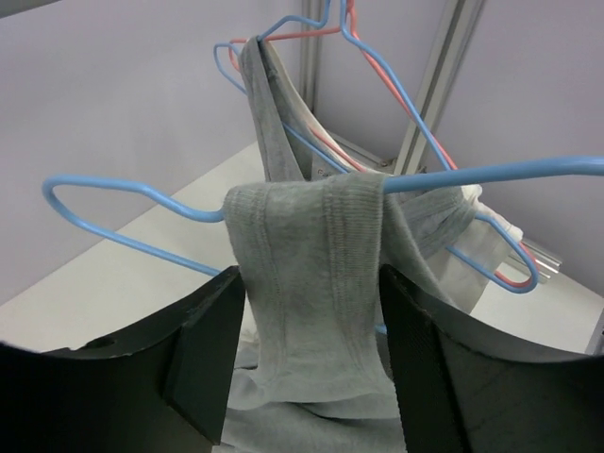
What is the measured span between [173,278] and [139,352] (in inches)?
22.61

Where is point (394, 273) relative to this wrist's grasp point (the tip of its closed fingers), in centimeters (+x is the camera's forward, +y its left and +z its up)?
(-1.6, -3.0, 0.3)

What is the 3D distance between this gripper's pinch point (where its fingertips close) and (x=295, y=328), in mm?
24

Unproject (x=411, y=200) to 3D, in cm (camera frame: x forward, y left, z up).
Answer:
(27.6, -7.9, 2.0)

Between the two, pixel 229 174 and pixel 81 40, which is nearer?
pixel 81 40

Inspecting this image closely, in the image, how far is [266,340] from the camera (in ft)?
0.529

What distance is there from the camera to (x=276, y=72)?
0.349 m

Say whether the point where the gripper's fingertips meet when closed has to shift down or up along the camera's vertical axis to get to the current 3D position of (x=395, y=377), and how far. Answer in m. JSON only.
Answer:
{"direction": "down", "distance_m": 0.030}

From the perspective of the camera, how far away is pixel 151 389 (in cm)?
6.6

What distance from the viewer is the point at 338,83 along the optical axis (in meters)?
0.769

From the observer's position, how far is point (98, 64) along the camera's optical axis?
0.472 m

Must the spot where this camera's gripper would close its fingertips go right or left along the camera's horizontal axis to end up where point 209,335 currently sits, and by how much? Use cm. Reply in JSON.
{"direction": "left", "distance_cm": 2.8}

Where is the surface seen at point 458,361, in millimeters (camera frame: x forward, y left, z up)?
(68, -28, -25)

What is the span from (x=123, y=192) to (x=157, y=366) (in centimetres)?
62.6

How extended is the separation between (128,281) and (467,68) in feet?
2.020

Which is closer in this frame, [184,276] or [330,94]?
[184,276]

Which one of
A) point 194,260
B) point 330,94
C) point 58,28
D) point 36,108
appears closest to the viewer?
point 58,28

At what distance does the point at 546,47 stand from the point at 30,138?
25.84 inches

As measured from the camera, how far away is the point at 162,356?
0.071 meters

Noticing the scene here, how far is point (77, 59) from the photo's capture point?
17.71 inches

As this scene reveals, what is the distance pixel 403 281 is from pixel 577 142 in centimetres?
52.5

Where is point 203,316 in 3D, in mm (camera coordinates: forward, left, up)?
(95, 27, -23)

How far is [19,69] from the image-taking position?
40.9 cm

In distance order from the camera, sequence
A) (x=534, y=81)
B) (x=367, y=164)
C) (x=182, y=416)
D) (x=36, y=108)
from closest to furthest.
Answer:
(x=182, y=416), (x=36, y=108), (x=534, y=81), (x=367, y=164)

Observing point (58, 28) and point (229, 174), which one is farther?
point (229, 174)

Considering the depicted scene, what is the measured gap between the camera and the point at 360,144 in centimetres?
83.8

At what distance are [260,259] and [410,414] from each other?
6.9cm
